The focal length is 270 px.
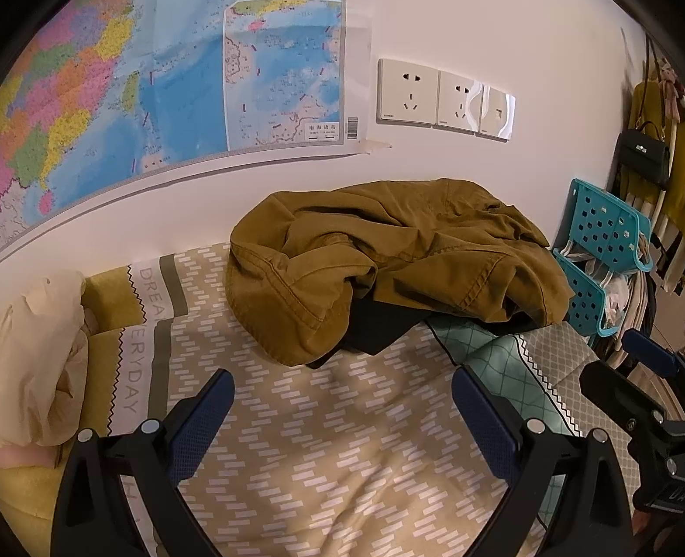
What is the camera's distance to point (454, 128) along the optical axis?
0.314 meters

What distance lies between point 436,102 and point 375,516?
17.37 inches

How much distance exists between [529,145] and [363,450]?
54.6 cm

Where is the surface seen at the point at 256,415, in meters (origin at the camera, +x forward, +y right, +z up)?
(0.190, -0.071, -0.112)

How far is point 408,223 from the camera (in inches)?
10.75

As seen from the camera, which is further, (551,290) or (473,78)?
(473,78)

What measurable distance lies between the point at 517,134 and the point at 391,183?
28.5cm

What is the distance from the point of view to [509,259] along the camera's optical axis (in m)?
0.192

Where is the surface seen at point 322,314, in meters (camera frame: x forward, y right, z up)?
(0.183, -0.014, -0.025)

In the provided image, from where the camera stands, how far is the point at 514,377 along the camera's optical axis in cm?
20.9

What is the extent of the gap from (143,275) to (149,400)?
173 mm

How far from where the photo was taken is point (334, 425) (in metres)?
0.187

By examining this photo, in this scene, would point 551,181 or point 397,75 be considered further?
point 551,181

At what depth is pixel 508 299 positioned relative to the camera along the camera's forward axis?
206mm

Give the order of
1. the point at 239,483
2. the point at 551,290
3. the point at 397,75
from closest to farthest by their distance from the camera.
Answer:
the point at 239,483 → the point at 551,290 → the point at 397,75

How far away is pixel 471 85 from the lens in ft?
0.901

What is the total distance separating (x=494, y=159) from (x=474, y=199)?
0.353 ft

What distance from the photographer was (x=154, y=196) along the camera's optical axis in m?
0.250

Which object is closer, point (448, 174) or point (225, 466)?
point (225, 466)

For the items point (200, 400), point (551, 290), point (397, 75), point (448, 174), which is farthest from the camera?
point (448, 174)

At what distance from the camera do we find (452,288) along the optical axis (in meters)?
0.208

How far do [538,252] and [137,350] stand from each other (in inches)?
18.58

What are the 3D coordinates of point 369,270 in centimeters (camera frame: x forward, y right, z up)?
(21.3, 2.1, 0.6)
